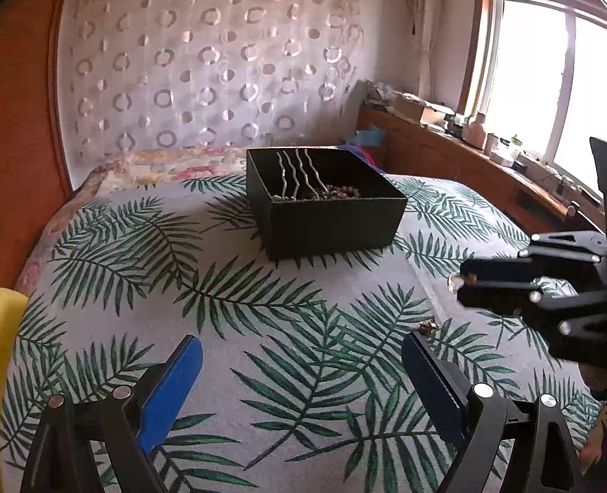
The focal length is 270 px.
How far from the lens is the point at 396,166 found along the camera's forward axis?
5.983 feet

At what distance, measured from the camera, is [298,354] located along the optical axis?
15.8 centimetres

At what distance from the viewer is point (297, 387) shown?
14.0 centimetres

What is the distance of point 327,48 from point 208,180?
79.79 inches

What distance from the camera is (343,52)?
172.2cm

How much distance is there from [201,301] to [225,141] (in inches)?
79.52

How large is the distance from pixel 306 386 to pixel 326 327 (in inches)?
1.86

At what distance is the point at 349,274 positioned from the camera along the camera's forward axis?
22.2cm

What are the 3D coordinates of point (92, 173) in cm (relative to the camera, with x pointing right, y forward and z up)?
(-100.2, 93.8, 36.7)

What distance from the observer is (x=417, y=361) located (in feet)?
0.303

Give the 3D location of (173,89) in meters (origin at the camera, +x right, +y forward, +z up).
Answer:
(-0.933, 1.511, 1.157)

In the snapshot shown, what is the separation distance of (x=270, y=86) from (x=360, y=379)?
2.109 meters

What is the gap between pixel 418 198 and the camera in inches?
14.63

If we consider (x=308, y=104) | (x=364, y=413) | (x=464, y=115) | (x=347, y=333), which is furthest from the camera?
(x=308, y=104)

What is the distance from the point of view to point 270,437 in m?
0.113

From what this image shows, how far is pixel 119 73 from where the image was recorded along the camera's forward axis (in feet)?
4.090

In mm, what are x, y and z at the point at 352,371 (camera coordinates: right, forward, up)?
(31, 151, -78)

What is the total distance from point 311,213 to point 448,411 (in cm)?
16.5

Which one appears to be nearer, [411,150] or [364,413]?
[364,413]

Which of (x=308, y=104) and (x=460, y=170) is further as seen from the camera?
(x=308, y=104)

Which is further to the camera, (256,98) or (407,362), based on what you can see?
(256,98)

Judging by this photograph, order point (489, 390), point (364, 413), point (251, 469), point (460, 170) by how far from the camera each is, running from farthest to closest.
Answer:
point (460, 170) > point (364, 413) > point (251, 469) > point (489, 390)

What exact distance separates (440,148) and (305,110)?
3.631 feet
